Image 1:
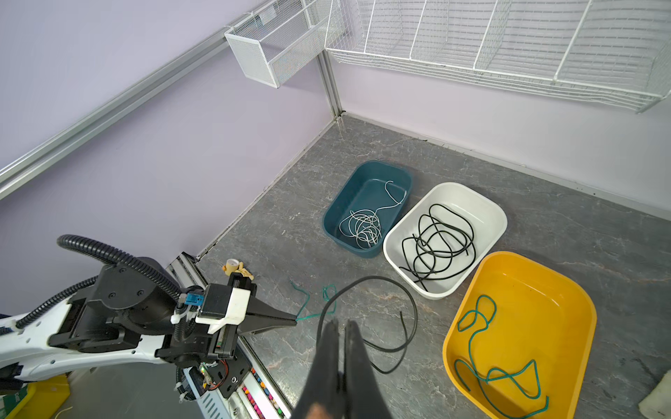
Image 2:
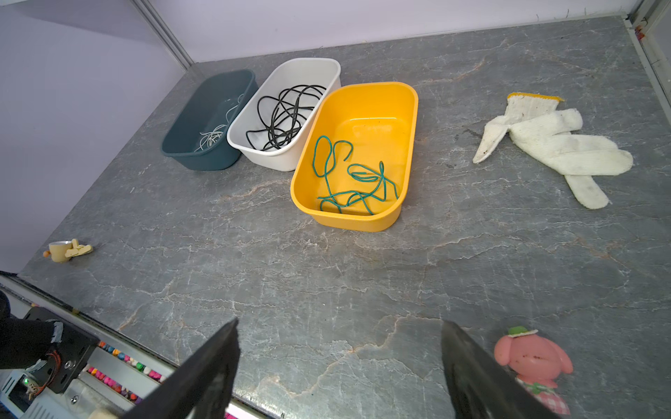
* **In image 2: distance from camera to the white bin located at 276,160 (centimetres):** 40.4
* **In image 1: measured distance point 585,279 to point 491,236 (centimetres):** 16.4
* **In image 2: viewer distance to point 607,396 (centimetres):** 21.0
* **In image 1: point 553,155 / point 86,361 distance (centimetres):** 101.0
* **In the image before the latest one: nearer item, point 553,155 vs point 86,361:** point 86,361
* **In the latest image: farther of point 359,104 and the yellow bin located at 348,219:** point 359,104
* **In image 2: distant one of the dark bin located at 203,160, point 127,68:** point 127,68
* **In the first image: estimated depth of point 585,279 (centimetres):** 44.1
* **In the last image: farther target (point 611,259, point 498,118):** point 498,118
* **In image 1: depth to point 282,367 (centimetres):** 49.0
